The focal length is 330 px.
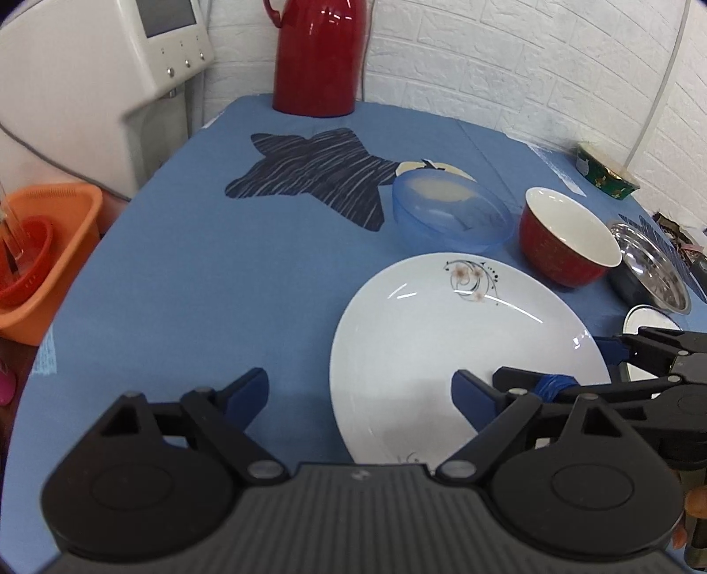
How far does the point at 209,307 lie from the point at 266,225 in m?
0.092

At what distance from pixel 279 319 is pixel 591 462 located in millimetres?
186

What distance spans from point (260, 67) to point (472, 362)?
1.974 ft

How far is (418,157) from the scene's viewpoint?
1.311 ft

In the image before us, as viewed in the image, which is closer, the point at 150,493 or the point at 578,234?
the point at 150,493

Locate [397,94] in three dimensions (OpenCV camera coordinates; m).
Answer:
(0.062, -0.378, 0.542)

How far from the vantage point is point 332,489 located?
0.054 meters

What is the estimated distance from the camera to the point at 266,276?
226 millimetres

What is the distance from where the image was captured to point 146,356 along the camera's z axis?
168 millimetres

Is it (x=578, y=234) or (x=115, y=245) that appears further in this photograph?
(x=578, y=234)

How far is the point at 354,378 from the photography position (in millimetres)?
159

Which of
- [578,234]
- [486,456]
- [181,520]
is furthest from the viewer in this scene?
[578,234]

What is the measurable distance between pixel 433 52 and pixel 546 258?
0.469 meters

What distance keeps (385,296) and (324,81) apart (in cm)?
39.8

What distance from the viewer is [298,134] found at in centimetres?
39.6

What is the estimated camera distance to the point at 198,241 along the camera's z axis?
0.238 m

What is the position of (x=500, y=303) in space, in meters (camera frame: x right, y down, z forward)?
(0.099, 0.008, 0.226)

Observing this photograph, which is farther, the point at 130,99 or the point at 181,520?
the point at 130,99

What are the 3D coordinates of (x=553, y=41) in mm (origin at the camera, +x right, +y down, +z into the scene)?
(370, -494, 420)

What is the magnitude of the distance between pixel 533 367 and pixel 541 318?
38 mm

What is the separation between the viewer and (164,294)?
0.200 meters

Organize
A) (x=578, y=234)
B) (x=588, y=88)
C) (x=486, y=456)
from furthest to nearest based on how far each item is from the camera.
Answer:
(x=588, y=88)
(x=578, y=234)
(x=486, y=456)

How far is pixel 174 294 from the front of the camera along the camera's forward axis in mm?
201
